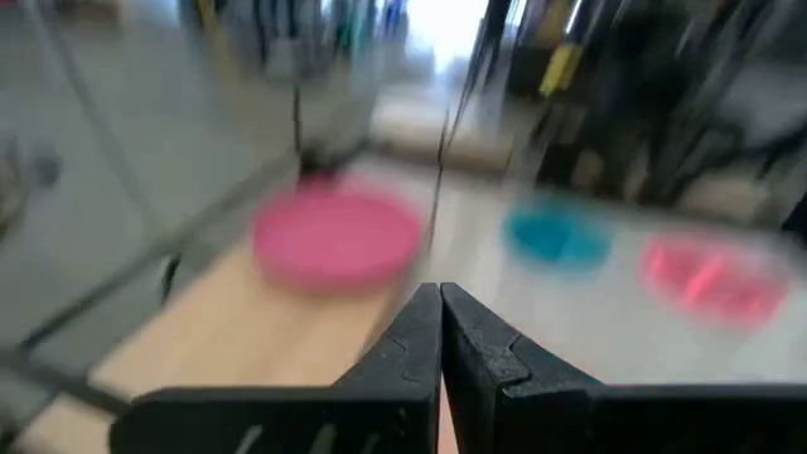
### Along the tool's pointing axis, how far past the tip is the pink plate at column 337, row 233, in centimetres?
Roughly 36.5cm ahead of the tips.

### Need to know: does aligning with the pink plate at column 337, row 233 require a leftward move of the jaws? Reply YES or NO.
YES

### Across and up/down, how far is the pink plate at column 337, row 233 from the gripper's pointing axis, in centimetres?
Shift 9.5cm left and 11.6cm down.

